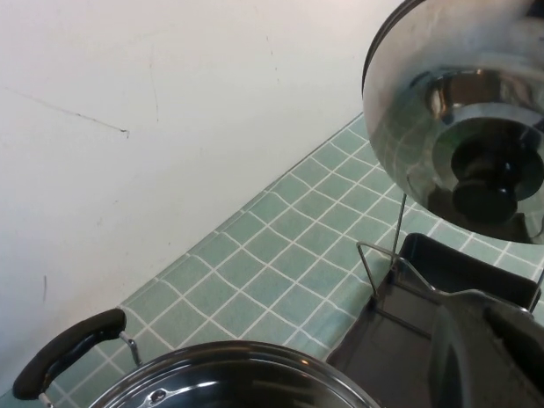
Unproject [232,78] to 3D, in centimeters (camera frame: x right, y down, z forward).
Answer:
(-3.9, -12.4, 52.5)

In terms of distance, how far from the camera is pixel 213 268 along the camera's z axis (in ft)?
1.899

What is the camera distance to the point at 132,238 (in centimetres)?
50.7

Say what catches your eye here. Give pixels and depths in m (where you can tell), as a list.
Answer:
- rack (427, 282): 0.578 m
- lid (453, 97)

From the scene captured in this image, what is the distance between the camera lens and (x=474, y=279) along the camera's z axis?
1.962ft

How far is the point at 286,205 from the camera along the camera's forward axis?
654 millimetres

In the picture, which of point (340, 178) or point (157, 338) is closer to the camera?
point (157, 338)

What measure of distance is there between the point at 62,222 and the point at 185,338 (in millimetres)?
169

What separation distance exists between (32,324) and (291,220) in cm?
30.4

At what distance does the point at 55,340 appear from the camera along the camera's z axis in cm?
34.6

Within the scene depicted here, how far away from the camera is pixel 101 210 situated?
18.05 inches

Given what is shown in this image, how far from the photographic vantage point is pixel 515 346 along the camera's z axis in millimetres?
90

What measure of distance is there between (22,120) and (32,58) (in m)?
0.043

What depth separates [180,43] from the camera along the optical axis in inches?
17.78

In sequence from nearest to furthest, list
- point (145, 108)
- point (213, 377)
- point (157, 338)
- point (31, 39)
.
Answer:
point (31, 39), point (213, 377), point (145, 108), point (157, 338)

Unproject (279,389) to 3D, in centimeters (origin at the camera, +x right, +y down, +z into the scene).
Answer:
(0.5, 14.3, 41.0)

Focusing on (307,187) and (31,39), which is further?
(307,187)

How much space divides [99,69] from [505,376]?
38.0 centimetres
